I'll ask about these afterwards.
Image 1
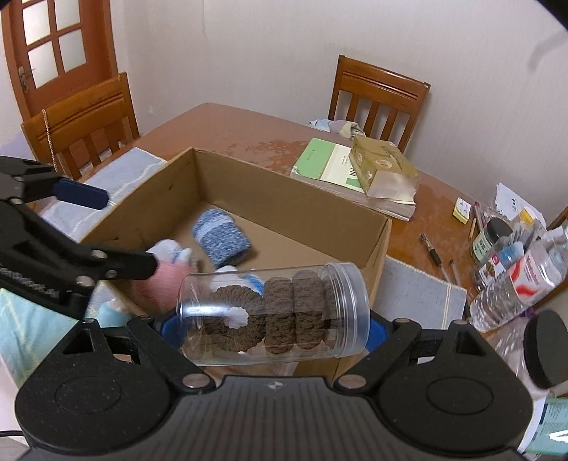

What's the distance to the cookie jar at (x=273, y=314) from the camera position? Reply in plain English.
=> I'd say 108 millimetres.
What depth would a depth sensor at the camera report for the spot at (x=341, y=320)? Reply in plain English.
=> Maybe 109 millimetres.
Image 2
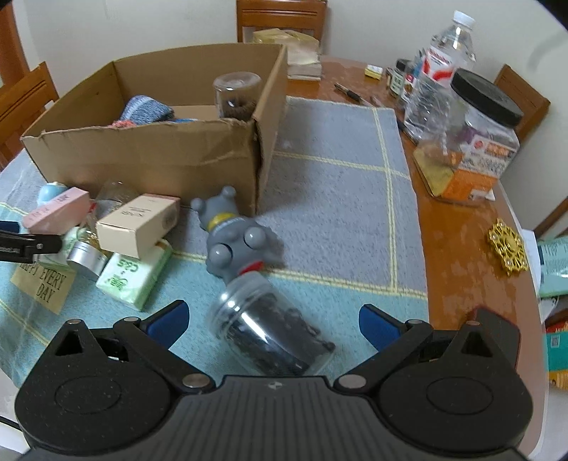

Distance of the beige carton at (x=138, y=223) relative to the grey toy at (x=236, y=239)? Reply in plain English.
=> Around 74 millimetres.
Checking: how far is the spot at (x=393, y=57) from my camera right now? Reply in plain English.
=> 894 millimetres, roughly.
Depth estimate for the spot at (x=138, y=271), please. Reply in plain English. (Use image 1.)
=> About 137 millimetres.
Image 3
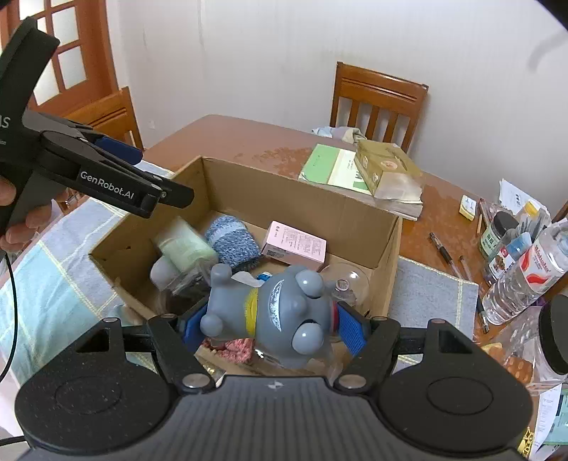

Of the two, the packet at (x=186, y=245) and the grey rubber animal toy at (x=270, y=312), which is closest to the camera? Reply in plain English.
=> The grey rubber animal toy.
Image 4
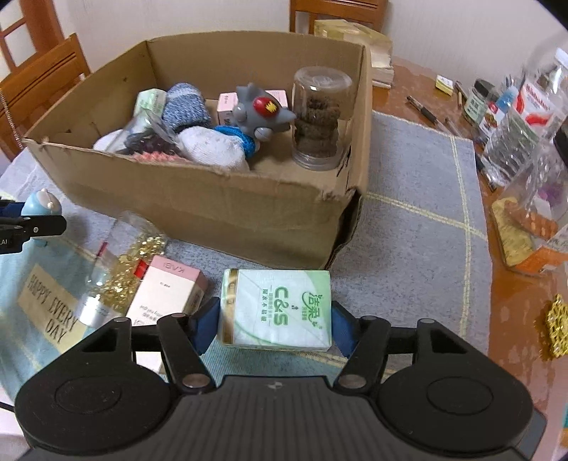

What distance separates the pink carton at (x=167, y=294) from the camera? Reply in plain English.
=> 162 millimetres or so.
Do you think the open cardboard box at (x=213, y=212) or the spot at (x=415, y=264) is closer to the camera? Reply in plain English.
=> The open cardboard box at (x=213, y=212), it seems.
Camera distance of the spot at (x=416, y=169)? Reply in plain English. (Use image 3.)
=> About 395 millimetres from the camera.
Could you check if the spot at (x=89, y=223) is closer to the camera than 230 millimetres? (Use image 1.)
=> no
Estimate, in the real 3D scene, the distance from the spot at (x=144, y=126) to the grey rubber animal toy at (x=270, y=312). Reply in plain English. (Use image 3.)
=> roughly 2167 millimetres
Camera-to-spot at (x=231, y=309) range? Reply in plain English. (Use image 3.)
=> The spot at (x=231, y=309) sits about 116 millimetres away.
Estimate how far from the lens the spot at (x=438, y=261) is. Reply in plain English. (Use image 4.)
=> Around 201 millimetres.
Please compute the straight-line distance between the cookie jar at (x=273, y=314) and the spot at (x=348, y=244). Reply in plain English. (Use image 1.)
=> The distance is about 250 millimetres.
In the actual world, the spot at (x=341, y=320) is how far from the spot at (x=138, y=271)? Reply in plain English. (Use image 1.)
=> I get 112 millimetres.
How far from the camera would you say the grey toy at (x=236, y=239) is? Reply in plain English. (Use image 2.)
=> The camera is 189 millimetres from the grey toy at (x=236, y=239).
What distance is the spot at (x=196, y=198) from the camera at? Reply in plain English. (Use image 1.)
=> Roughly 409 millimetres from the viewpoint.
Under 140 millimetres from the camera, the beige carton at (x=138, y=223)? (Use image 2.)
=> no
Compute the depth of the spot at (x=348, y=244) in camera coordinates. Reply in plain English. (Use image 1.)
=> About 337 millimetres.
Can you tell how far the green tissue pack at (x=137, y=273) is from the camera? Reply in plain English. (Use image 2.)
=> Approximately 190 millimetres.
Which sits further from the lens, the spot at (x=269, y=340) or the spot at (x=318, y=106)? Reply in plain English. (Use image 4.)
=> Looks like the spot at (x=318, y=106).
